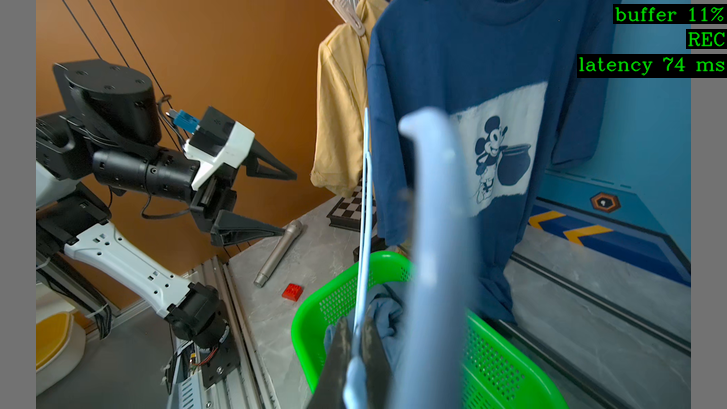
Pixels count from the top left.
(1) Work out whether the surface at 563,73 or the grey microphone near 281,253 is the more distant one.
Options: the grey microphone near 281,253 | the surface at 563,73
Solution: the grey microphone near 281,253
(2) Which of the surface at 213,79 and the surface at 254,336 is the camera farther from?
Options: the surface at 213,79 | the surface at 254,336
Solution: the surface at 213,79
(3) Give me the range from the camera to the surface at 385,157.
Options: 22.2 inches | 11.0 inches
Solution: 11.0 inches
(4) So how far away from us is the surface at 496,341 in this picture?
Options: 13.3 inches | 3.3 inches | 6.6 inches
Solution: 13.3 inches
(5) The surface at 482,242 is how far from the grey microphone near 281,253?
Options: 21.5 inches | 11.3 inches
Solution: 21.5 inches
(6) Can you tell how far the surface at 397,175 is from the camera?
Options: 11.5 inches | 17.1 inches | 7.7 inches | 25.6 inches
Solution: 11.5 inches
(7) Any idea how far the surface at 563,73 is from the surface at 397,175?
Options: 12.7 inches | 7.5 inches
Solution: 12.7 inches
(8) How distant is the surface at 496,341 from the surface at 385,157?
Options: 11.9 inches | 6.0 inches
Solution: 11.9 inches
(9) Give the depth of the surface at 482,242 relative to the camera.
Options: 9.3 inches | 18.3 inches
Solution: 18.3 inches
